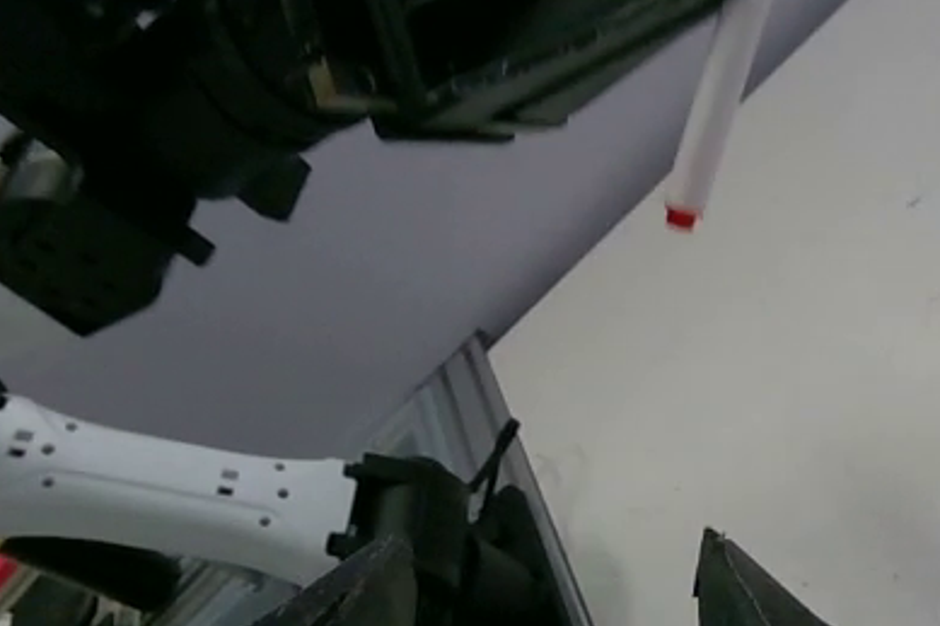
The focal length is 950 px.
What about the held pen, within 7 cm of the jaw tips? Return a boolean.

False

